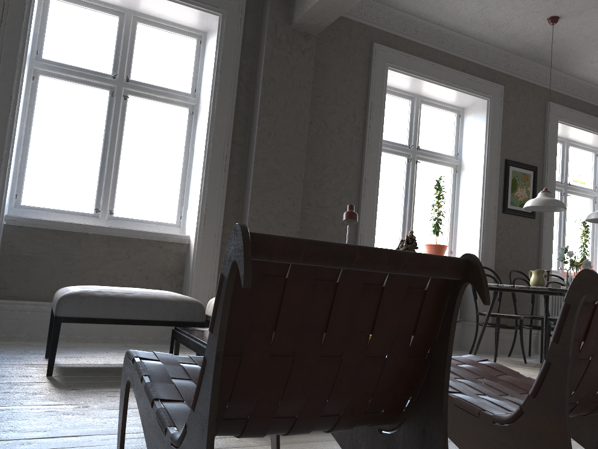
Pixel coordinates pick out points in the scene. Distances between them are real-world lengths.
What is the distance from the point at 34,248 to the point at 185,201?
124 centimetres

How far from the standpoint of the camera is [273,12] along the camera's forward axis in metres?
4.56

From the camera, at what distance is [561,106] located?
635 centimetres

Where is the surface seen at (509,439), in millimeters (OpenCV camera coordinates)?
(543, 556, 1357)

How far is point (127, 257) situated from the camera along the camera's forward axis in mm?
4354

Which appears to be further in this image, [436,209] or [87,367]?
[436,209]

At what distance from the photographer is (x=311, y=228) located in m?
4.84

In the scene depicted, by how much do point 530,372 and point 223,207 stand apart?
293 centimetres

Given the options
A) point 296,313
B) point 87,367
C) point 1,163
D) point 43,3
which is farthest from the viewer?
point 43,3

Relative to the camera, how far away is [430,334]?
1113mm

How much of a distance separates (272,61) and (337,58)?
0.81 meters

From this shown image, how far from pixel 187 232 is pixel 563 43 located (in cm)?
431

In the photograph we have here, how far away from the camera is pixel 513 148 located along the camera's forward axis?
19.7ft

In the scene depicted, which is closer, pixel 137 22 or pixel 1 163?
pixel 1 163

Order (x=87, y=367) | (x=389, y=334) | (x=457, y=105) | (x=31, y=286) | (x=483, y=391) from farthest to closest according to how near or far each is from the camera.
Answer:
(x=457, y=105)
(x=31, y=286)
(x=87, y=367)
(x=483, y=391)
(x=389, y=334)

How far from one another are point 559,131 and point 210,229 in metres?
4.82

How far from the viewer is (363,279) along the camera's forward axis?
3.31 feet

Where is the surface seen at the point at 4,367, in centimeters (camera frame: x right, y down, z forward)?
(-163, 79, 303)

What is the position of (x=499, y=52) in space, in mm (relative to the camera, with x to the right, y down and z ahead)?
(2221, -1901, 5831)

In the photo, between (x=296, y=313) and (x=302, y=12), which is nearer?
(x=296, y=313)

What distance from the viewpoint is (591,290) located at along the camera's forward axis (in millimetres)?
1200

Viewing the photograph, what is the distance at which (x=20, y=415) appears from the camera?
2163 millimetres

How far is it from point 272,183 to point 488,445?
329 centimetres
